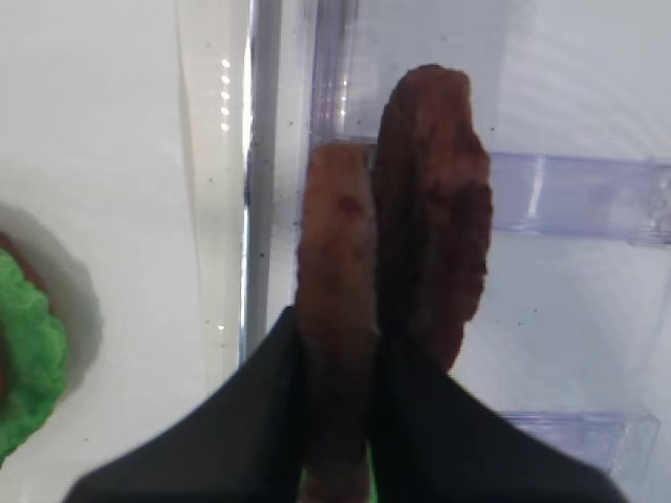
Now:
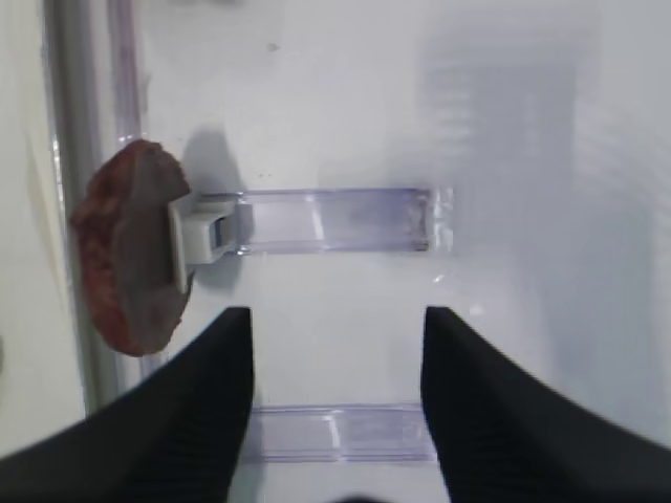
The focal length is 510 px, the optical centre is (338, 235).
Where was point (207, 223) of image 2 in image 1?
hidden
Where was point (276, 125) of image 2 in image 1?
[528, 62]
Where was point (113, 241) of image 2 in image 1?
[483, 226]
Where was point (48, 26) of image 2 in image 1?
out of view
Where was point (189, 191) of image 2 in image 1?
hidden
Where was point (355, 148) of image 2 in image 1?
[619, 105]
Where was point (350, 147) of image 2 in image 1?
[613, 103]
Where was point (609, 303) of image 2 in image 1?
out of view
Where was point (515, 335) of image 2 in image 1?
out of view
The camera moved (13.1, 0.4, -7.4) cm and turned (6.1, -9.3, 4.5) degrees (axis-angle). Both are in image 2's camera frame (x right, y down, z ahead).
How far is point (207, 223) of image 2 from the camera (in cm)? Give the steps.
Match in image 1: hidden, so can't triangulate
Depth by eye ≈ 23.6 cm
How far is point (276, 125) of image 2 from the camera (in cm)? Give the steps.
Match in image 1: (528, 62)
Lens distortion: small
Corrected for the turn = (528, 62) rotated by (-6.1, 9.3, -4.5) degrees = (608, 92)
Parallax in x = 608 − 276 = 332 px
Pixels from centre = 608 − 338 = 270 px
Depth = (focal length × move right − pixels from centre × move ahead) ÷ parallax = (510 × 13.1 − 270 × (-7.4)) ÷ 332 = (6681 − (-1998)) ÷ 332 = 8679 ÷ 332 = 26.1 cm
